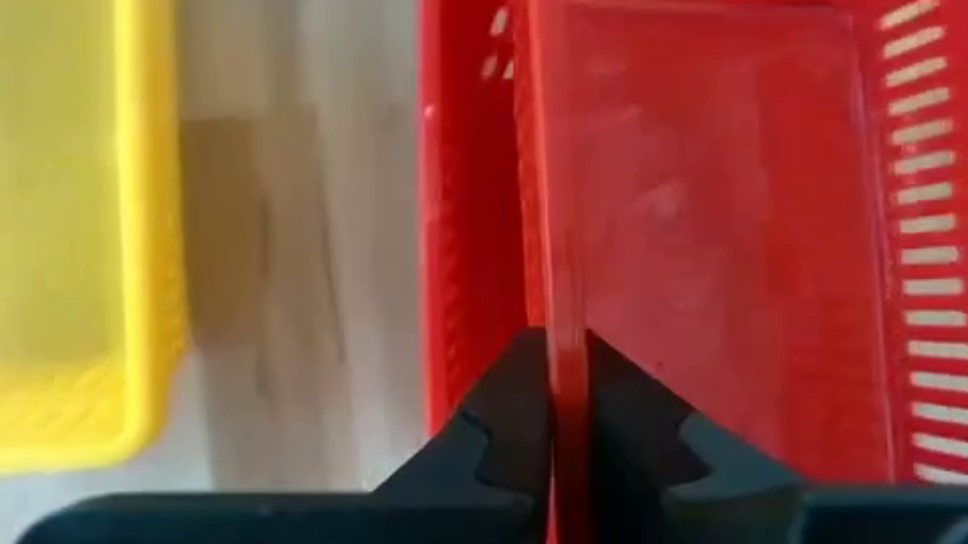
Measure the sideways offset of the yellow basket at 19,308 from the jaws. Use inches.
left: 6.0 in

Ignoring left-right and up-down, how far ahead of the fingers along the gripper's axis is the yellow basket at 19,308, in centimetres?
7.5 cm

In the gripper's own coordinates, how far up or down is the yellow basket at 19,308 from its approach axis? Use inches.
down: 1.0 in

